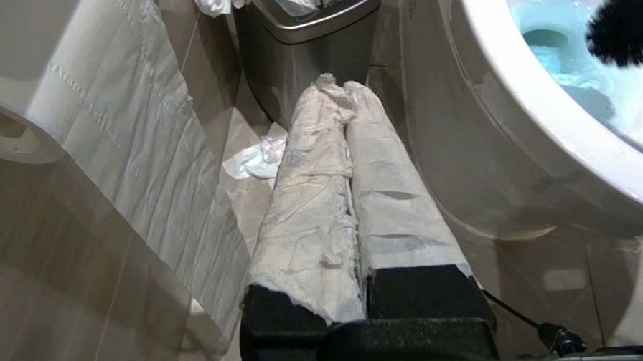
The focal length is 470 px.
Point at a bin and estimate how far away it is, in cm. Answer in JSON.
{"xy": [301, 42], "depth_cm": 64.6}
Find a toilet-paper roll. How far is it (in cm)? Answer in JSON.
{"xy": [46, 48], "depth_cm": 20.4}
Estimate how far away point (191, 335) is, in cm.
71.6
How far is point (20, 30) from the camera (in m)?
0.201
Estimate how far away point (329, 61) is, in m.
0.696
